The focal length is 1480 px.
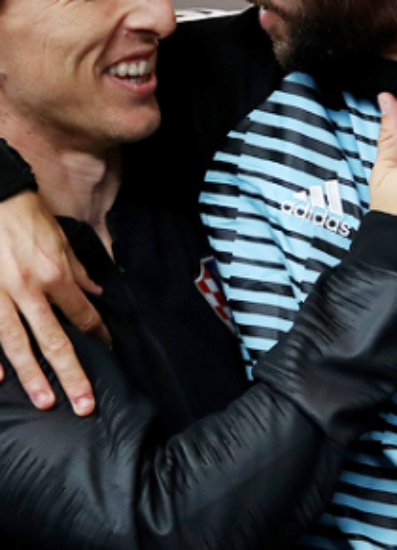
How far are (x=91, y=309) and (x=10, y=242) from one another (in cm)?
11

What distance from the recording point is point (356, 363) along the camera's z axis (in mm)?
1326

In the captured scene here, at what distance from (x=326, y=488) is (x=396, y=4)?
0.51m

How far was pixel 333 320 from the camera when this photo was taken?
1.35 m

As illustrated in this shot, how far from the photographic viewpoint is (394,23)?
1.52m

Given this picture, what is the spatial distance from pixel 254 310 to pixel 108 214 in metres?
0.22

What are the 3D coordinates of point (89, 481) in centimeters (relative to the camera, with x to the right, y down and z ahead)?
(-10, 18, 133)

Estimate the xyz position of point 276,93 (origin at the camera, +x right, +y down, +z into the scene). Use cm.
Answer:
(9, -20, 162)

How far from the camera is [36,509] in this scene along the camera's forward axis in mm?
1342

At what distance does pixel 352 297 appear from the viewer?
135 centimetres

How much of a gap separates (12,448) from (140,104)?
45 cm

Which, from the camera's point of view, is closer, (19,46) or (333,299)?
(333,299)

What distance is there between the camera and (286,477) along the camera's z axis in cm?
131

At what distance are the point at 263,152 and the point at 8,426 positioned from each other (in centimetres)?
42

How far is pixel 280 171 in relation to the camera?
5.09 ft

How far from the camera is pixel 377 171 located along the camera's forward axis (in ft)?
4.73

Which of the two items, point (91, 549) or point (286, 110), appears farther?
point (286, 110)

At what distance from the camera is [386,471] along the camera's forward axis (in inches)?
56.8

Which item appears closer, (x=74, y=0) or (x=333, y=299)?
(x=333, y=299)

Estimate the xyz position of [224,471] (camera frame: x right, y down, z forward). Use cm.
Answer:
(2, 18, 132)

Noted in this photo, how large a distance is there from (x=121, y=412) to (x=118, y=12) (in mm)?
478
